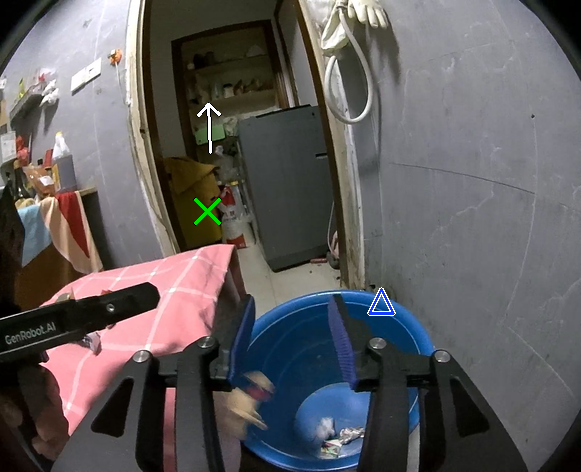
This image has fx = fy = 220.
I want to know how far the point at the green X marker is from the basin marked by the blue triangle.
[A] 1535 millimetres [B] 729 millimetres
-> [A] 1535 millimetres
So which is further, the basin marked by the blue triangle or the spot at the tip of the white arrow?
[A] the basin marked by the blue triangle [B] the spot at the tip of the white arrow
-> [B] the spot at the tip of the white arrow
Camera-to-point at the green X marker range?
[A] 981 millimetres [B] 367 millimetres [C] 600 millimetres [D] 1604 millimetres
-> [D] 1604 millimetres
